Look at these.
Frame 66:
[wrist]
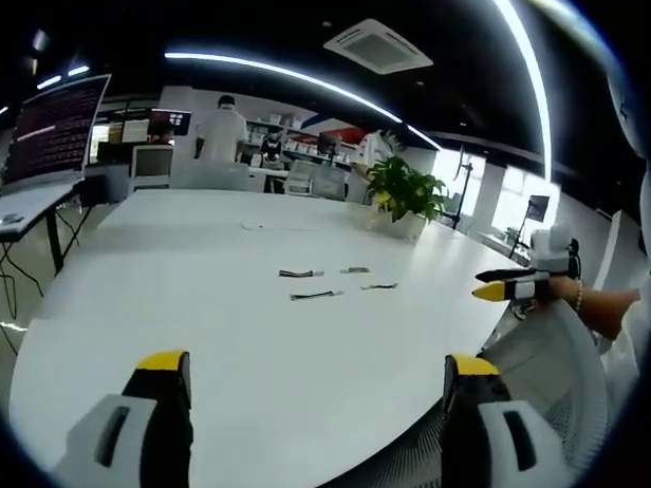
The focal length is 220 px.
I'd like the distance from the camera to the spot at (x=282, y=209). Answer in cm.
The spot at (x=282, y=209) sits about 92.5 cm away.
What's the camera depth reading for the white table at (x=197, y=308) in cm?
About 26.0 cm from the camera.
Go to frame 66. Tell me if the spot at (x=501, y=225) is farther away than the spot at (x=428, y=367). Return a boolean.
True
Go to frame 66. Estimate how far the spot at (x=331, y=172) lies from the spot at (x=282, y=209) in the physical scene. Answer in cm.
It's about 221.9 cm.
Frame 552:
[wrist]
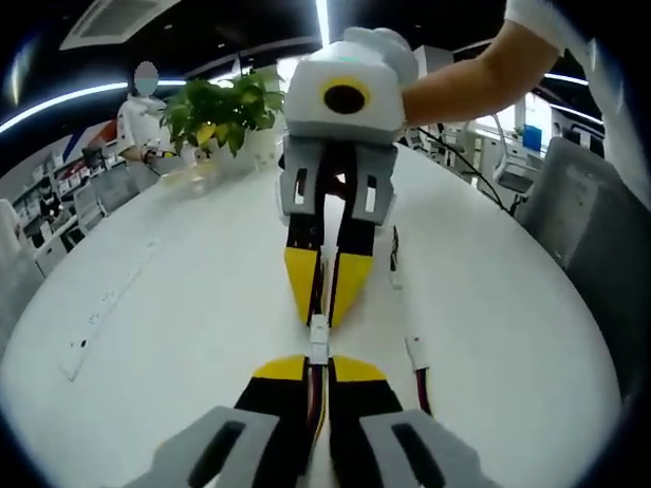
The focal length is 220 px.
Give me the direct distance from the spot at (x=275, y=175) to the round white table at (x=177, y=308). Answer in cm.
Estimated: 41.2 cm.
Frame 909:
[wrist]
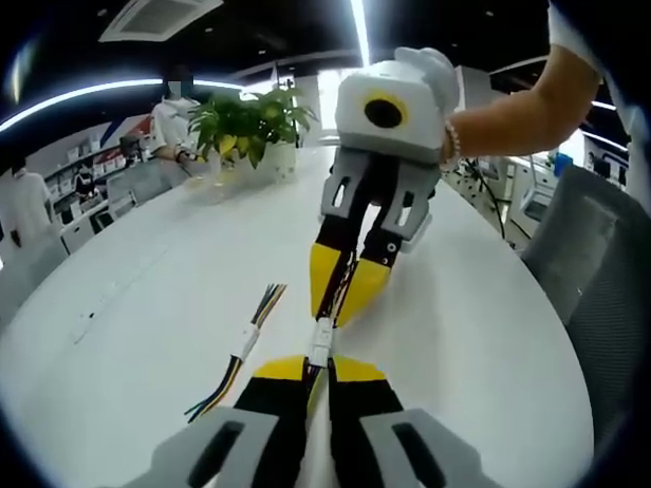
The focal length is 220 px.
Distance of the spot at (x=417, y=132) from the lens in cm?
It's 11.9 cm away.
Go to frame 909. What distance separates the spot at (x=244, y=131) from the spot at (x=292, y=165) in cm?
That's roughly 17.6 cm.
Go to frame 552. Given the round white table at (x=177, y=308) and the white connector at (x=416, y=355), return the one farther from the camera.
The round white table is the farther one.
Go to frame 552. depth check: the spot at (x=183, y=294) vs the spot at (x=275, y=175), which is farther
The spot at (x=275, y=175) is deeper.
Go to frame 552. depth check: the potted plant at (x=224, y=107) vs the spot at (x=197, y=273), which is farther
The potted plant at (x=224, y=107) lies farther out.
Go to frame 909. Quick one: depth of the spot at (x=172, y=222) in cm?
45.1 cm from the camera.
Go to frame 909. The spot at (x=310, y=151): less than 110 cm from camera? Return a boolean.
False
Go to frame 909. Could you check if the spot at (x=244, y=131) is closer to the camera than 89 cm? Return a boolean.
True
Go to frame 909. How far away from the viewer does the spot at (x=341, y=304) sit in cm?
13.8 cm from the camera.
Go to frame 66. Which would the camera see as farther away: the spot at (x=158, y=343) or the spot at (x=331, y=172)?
The spot at (x=331, y=172), I'd say.
